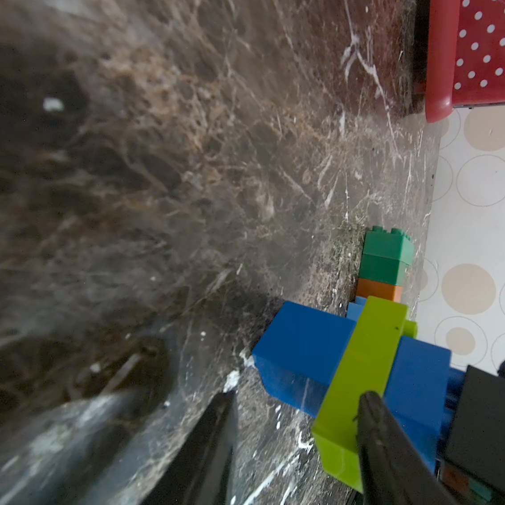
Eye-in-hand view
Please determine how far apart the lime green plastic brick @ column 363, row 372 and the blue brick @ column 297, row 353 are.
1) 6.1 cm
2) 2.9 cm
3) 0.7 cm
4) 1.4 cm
2
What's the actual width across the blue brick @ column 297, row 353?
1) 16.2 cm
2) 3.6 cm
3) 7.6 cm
2
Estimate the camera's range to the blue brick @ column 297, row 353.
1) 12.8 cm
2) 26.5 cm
1
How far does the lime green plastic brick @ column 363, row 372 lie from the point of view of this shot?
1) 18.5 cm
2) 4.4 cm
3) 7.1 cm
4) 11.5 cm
4
